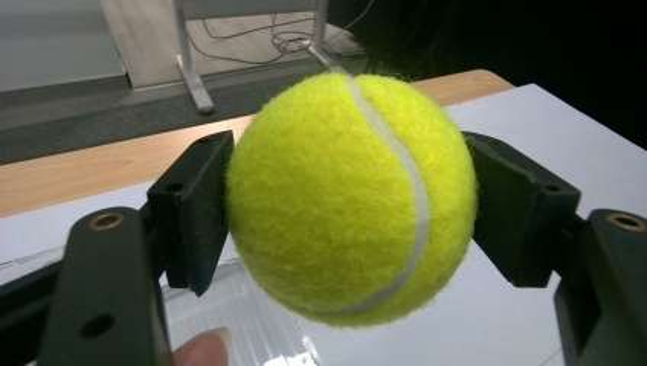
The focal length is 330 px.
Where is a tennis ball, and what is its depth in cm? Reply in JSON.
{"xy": [351, 177], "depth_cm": 7.4}
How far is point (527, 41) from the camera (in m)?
1.277
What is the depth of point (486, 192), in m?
0.093
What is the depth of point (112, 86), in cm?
162.1
